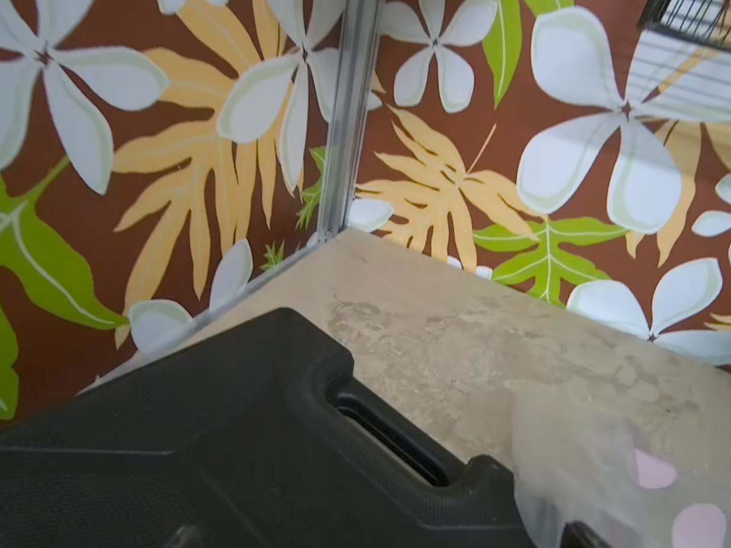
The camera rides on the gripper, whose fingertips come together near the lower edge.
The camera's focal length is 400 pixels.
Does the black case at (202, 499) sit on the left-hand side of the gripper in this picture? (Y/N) Y
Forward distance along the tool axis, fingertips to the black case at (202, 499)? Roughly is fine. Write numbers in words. two inches
